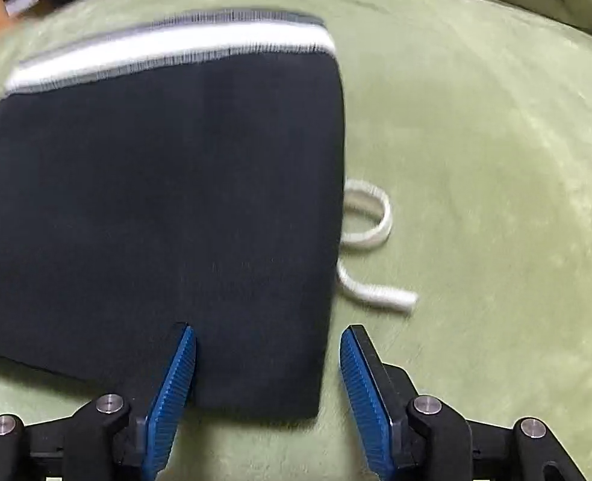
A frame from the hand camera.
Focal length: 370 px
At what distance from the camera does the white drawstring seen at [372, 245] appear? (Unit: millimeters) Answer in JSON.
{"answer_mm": 173}
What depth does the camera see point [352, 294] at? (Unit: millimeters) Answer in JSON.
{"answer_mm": 155}
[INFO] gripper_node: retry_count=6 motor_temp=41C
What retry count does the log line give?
6 retries
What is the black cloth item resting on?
The black cloth item is on a green fabric surface.
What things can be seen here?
Black cloth, white cord, green fabric surface, gripper fingers
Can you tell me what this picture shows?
A black cloth item with a white stripe and a white cord lies on a soft green surface, with two black and blue gripper fingers in front.
